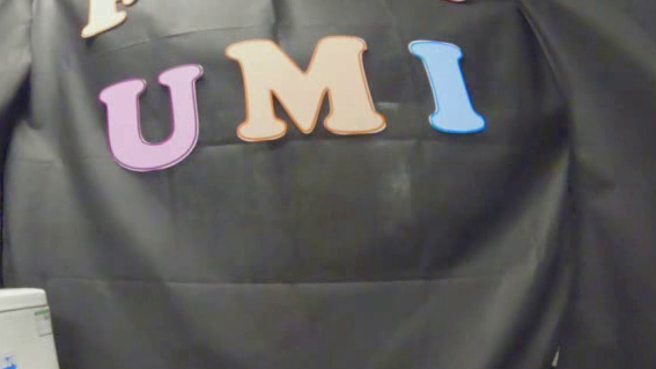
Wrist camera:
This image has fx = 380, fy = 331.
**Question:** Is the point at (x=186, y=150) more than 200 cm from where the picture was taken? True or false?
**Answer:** False

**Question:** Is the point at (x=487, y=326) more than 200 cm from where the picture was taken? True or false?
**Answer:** False

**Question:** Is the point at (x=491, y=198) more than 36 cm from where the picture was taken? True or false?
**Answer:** True

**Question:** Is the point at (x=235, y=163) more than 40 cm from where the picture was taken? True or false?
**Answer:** True

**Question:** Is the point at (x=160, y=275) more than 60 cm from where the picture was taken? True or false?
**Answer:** True

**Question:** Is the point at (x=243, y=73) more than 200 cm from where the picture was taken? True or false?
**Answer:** False

